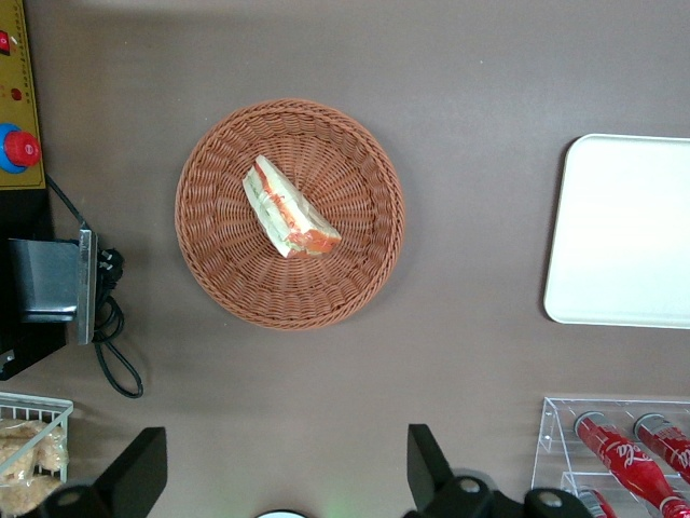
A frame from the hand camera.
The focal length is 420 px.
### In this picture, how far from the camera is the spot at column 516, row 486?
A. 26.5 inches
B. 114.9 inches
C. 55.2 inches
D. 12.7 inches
A

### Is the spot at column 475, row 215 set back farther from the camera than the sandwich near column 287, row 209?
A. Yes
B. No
A

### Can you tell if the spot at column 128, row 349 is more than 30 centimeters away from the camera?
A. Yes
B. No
A

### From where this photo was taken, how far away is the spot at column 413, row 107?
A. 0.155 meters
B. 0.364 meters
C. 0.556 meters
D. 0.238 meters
C

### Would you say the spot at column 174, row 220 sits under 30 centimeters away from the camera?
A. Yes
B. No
B

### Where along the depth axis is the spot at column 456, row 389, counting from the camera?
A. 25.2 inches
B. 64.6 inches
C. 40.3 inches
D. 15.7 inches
A

